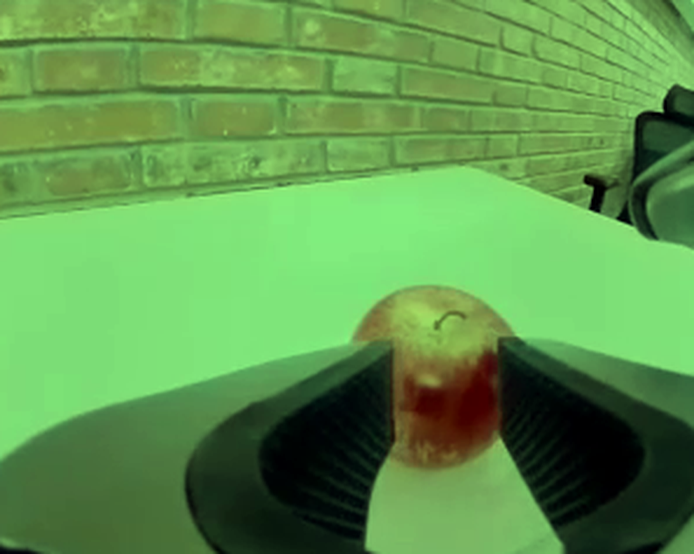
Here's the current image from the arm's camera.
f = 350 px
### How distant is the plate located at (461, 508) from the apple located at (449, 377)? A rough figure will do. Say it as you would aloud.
seven centimetres

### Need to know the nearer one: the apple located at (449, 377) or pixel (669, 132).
the apple located at (449, 377)

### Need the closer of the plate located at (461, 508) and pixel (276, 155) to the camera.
the plate located at (461, 508)

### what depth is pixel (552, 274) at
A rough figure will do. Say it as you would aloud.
thirty centimetres

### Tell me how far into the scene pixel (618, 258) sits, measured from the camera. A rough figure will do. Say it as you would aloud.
thirty-two centimetres

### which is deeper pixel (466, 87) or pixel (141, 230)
pixel (466, 87)

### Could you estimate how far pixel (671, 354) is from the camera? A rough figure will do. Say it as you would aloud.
twenty centimetres

